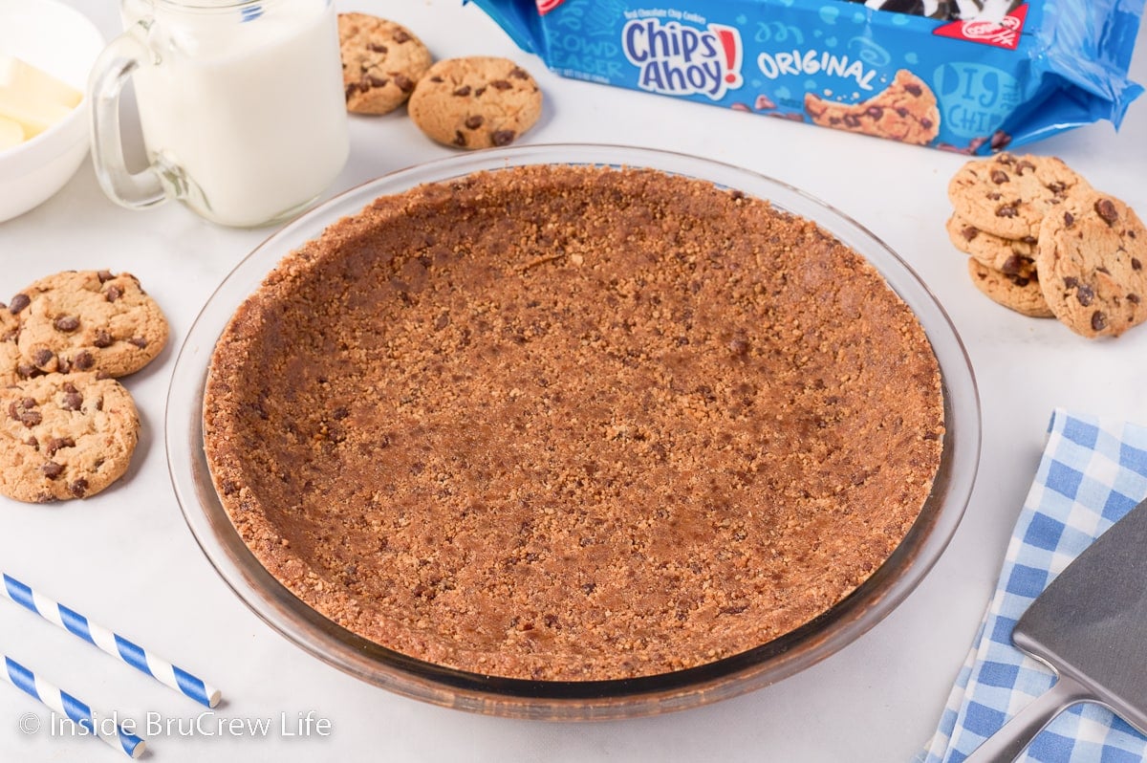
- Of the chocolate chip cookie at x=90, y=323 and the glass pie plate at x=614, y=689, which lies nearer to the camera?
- The nearer one is the glass pie plate.
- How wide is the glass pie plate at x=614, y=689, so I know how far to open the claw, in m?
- 0.241 metres or so.
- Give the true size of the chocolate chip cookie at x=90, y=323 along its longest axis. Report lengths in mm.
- I make the chocolate chip cookie at x=90, y=323 about 51 millimetres.
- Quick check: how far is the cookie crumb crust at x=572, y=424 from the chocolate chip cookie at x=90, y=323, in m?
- 0.177 metres or so.
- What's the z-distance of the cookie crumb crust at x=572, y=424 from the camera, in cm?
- Its depth is about 57.7 centimetres.
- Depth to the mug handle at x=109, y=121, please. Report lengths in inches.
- It's roughly 24.0 inches from the lens.
